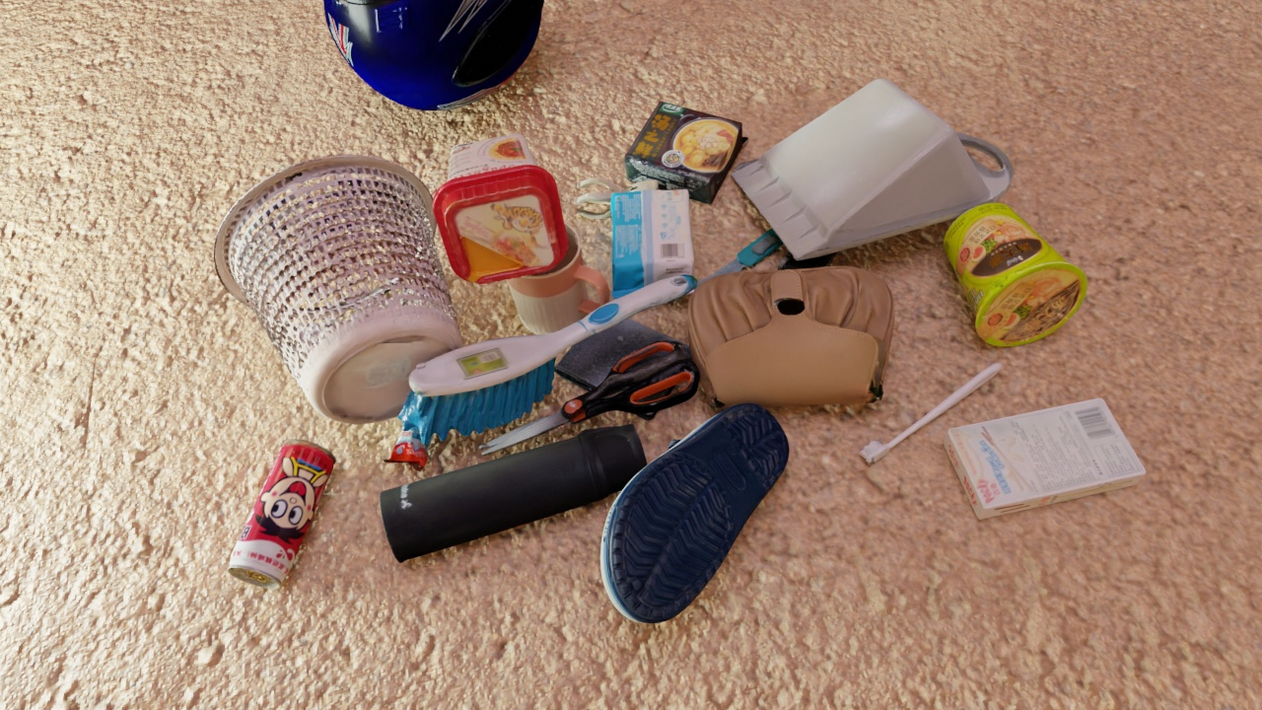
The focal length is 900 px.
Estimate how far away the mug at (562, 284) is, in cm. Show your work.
Edge pixels: (522, 324), (601, 273)
Real size across the view ≈ 9.9 cm
Apparent size = √((601 − 522)² + (324 − 273)²) = 94 px
Depth = focal length × real size / apparent size = 900 × 9.9 / 94 = 94.8 cm
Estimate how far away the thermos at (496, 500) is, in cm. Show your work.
Edge pixels: (385, 529), (644, 451)
Real size across the view ≈ 25.6 cm
Apparent size = √((644 − 385)² + (529 − 451)²) = 270 px
Depth = focal length × real size / apparent size = 900 × 25.6 / 270 = 85.3 cm
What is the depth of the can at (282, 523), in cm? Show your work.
Edge pixels: (315, 444), (251, 583)
Real size across the view ≈ 14.5 cm
Apparent size = √((315 − 251)² + (583 − 444)²) = 153 px
Depth = focal length × real size / apparent size = 900 × 14.5 / 153 = 85.3 cm
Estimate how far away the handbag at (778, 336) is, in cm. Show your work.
Edge pixels: (689, 334), (892, 334)
Real size across the view ≈ 20.2 cm
Apparent size = 892 − 689 = 203 px
Depth = focal length × real size / apparent size = 900 × 20.2 / 203 = 89.6 cm
